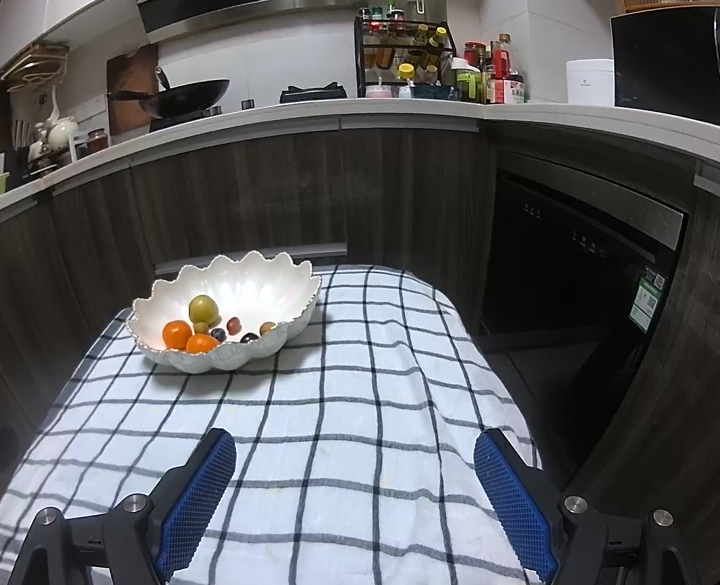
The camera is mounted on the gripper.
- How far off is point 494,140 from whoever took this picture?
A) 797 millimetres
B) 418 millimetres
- A
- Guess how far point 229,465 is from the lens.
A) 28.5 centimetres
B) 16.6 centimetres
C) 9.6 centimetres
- C
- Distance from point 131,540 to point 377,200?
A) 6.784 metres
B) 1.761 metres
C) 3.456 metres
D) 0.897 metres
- D
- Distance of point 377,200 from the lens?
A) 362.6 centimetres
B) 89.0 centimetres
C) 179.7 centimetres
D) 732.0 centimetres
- B
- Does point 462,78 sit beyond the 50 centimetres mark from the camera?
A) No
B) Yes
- B
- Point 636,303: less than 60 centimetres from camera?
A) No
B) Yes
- B
